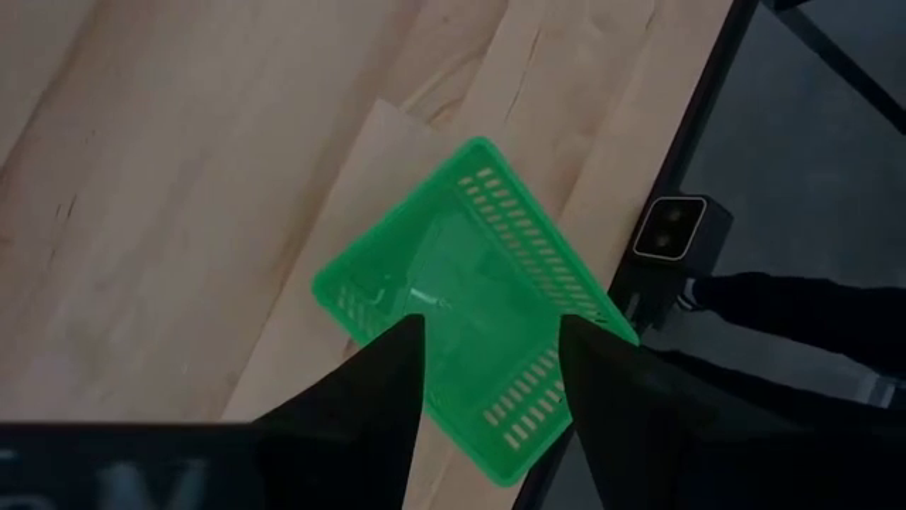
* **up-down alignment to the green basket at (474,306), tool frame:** down by 7 centimetres
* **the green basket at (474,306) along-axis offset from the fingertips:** 17 centimetres
